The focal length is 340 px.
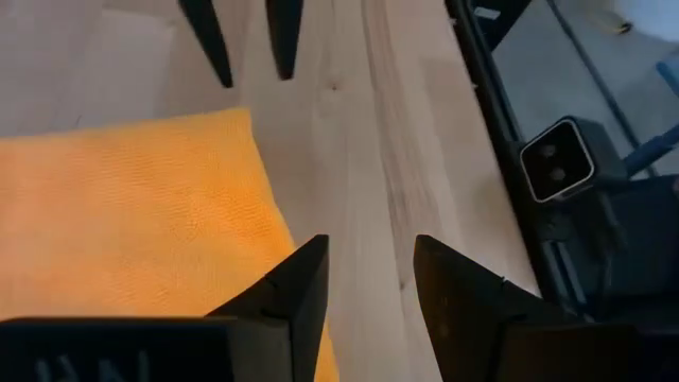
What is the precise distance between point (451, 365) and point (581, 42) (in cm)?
261.6

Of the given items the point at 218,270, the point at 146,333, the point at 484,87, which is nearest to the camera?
the point at 146,333

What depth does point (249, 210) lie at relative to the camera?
18.5 cm

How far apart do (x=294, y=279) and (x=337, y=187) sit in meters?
0.137

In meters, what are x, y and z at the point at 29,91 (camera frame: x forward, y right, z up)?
(0.188, -0.173, 0.057)

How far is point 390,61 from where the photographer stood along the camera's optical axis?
28.0 centimetres

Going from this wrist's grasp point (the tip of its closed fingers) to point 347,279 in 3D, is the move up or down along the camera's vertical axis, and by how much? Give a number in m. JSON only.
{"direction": "down", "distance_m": 0.026}

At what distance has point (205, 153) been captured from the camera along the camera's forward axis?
196 mm

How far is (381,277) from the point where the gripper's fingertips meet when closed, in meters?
0.083

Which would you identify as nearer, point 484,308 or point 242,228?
point 484,308

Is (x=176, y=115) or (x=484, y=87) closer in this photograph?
(x=176, y=115)

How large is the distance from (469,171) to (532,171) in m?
0.041

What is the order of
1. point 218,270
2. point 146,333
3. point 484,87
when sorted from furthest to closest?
point 484,87
point 218,270
point 146,333

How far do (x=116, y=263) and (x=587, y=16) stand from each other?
2.969 metres

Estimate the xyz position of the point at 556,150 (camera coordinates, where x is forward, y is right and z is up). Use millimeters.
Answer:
(218, 137, 29)

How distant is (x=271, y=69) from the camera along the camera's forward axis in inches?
9.49

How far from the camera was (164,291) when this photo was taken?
15.7cm

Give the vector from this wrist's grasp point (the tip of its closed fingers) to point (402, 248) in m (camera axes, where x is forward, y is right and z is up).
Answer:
(0.090, 0.025, -0.012)

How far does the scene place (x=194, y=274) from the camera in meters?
0.164

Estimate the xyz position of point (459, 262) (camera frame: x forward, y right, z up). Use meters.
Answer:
(0.083, 0.028, -0.016)

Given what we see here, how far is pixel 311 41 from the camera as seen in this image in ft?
0.874

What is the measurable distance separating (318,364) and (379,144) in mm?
140

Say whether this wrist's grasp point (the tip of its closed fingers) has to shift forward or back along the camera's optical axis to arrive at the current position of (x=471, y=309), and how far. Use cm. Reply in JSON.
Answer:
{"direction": "back", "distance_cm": 4.1}

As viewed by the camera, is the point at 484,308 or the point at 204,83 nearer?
the point at 484,308

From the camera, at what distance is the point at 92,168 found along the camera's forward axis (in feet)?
0.578

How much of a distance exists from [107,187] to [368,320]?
14.9cm

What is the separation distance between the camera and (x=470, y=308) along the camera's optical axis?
0.227 ft
